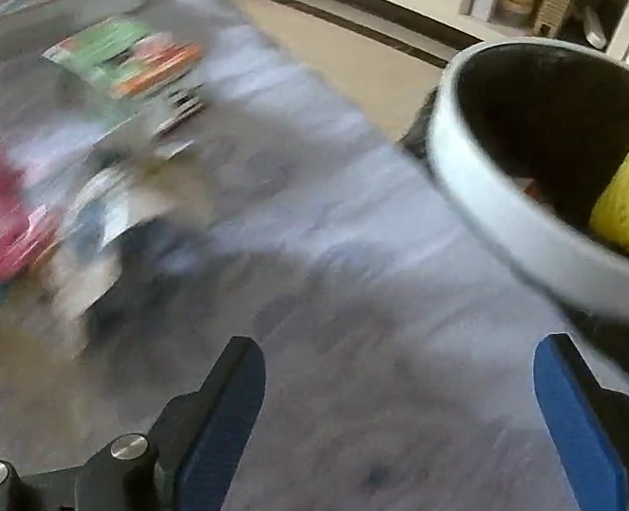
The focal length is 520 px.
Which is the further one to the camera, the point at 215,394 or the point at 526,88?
the point at 526,88

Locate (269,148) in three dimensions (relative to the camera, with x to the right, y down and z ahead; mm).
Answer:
(-20, -46, 222)

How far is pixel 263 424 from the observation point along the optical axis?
0.153 metres

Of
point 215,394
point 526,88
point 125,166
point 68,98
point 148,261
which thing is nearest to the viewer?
point 215,394

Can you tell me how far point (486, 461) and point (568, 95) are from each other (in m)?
0.258

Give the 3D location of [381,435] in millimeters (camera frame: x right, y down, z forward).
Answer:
(19, 56, 153)

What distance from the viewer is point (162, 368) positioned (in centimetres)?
16.1

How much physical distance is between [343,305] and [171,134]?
0.113 meters

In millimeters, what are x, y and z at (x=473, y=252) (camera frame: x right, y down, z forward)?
(61, -1, 194)

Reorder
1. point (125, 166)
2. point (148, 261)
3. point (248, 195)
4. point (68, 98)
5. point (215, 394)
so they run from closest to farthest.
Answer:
1. point (215, 394)
2. point (125, 166)
3. point (148, 261)
4. point (248, 195)
5. point (68, 98)

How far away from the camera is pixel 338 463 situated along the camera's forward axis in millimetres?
147

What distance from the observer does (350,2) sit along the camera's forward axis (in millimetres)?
1274

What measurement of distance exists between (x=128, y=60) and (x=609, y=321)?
23.8 cm

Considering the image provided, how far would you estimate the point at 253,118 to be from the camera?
0.766 feet

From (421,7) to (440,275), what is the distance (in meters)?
1.173

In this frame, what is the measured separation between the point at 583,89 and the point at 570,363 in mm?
273

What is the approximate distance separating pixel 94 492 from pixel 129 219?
89 millimetres

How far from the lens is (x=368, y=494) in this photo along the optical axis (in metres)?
0.142

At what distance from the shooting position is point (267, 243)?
0.192 metres

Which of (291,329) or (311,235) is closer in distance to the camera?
(291,329)

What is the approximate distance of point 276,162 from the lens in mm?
217

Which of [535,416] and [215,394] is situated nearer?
[215,394]

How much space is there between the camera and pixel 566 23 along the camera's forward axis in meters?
1.107
